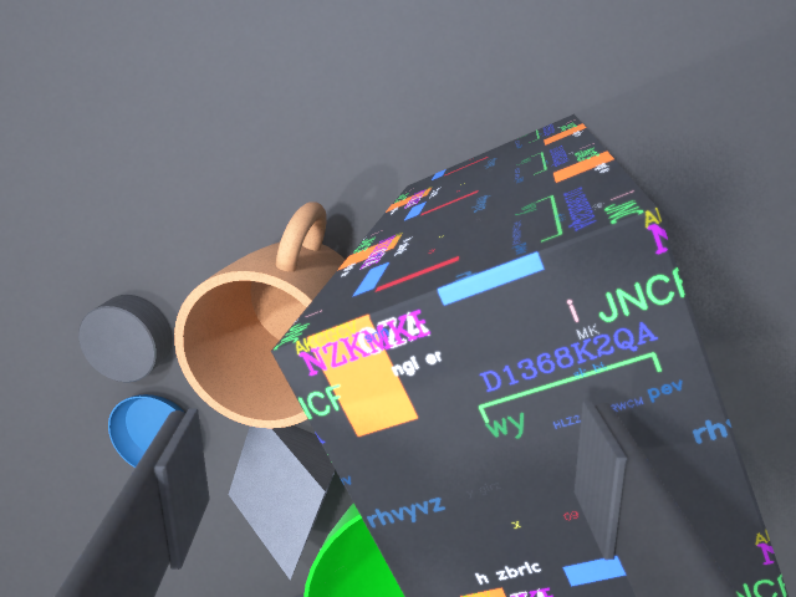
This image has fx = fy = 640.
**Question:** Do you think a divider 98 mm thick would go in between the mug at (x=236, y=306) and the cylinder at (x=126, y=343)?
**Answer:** no

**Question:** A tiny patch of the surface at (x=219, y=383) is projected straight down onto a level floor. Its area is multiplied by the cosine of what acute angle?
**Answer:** 89°

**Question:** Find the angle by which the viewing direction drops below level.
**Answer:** 67°

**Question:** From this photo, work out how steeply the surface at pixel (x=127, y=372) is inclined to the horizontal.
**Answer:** 0°

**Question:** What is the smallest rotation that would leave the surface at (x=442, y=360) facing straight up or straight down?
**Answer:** 0°

